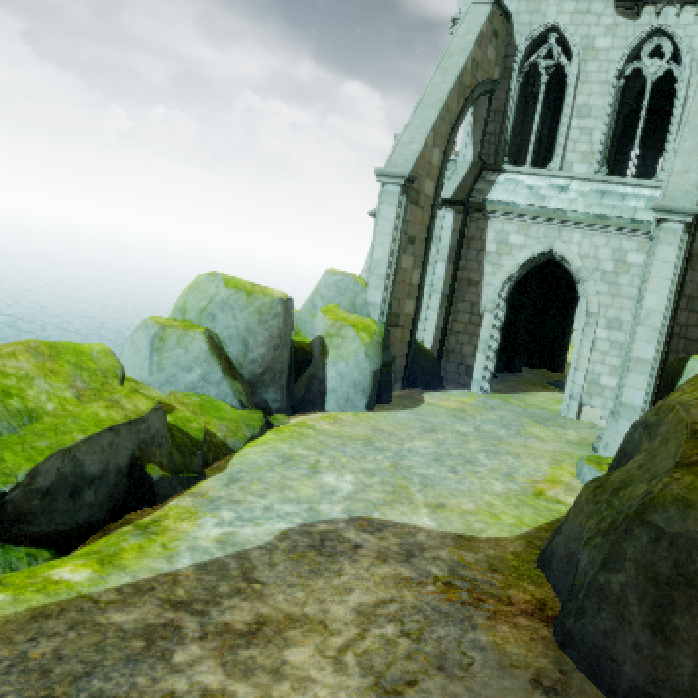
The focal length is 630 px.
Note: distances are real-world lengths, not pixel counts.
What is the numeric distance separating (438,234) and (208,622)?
1743 centimetres

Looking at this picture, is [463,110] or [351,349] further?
[463,110]

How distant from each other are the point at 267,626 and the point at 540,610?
114 inches

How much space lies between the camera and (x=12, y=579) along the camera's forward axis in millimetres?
6504

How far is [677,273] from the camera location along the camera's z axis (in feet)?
42.1

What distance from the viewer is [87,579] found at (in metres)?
6.40

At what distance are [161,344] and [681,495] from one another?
31.2 feet

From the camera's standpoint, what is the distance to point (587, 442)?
48.9 ft

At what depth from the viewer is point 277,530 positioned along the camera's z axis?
785cm

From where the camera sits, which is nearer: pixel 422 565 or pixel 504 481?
pixel 422 565

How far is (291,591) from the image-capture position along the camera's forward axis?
21.2 feet

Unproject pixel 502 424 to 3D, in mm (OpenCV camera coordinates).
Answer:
(3966, 1943, 15546)

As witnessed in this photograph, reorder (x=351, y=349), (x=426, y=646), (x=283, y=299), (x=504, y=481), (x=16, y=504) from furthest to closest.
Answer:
(x=351, y=349), (x=283, y=299), (x=504, y=481), (x=16, y=504), (x=426, y=646)

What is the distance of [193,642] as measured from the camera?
18.0 ft

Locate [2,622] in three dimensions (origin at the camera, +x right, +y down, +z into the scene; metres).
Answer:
(-2.75, 2.24, 5.58)

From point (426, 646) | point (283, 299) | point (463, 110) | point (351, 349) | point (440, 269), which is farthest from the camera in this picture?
point (440, 269)

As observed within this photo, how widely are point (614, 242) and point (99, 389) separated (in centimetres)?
1413

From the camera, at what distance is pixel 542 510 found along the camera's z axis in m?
9.61

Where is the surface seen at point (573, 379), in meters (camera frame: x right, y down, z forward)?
(6.75, 0.92, 17.94)

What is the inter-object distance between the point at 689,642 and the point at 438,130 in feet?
48.7

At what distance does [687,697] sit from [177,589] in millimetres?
4674

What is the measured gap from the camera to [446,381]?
20.2 metres
